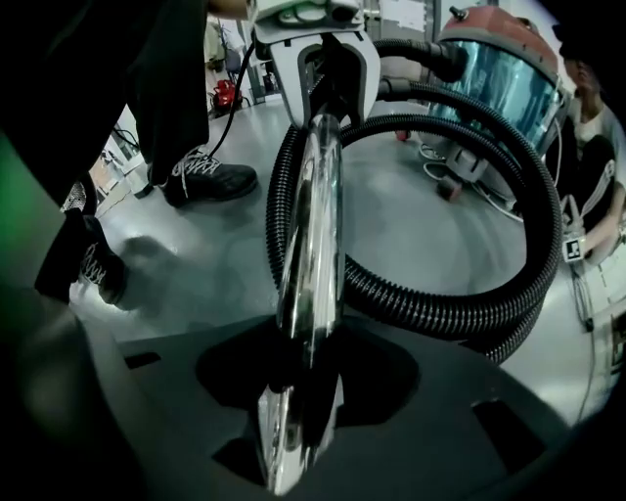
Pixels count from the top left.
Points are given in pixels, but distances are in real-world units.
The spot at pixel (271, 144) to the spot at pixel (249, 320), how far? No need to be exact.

53cm

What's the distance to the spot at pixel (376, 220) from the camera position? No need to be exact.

22cm

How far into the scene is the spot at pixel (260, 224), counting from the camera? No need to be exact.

25cm

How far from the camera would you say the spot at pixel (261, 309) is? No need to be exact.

17cm

